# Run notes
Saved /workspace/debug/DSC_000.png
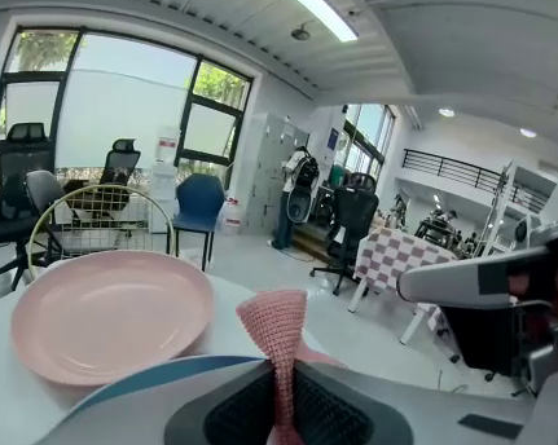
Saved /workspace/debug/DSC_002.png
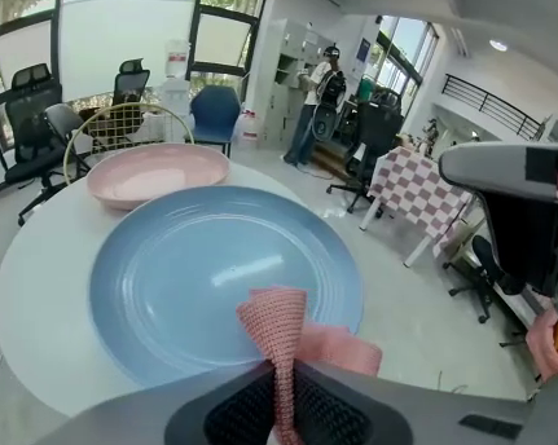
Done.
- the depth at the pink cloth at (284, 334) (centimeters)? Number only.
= 8
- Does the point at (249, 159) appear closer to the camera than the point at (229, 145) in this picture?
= Nope
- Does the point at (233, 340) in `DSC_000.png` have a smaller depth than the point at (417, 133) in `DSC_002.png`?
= Yep
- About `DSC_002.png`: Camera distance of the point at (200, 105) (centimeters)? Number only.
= 159
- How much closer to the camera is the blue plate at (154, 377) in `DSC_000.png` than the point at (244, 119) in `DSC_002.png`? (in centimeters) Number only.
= 245
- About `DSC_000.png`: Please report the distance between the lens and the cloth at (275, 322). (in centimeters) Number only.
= 8
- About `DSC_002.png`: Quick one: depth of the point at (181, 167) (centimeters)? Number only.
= 38
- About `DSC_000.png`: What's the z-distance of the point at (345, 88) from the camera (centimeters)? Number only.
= 306
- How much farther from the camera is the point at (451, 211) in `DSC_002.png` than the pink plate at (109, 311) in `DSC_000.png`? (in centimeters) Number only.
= 91
